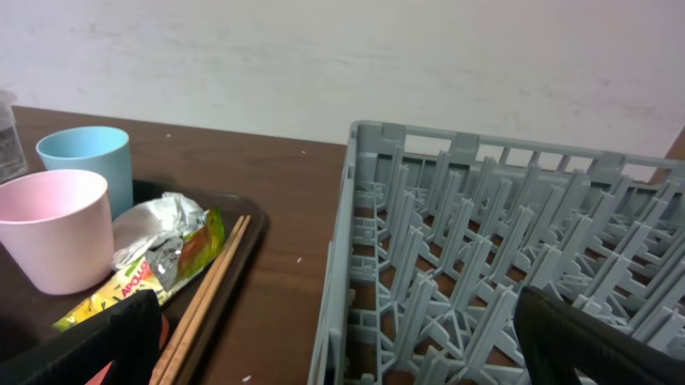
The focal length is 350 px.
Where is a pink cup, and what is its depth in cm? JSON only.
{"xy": [75, 244], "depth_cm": 24.9}
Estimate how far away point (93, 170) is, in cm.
31.5
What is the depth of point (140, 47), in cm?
55.2
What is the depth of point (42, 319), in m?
0.26
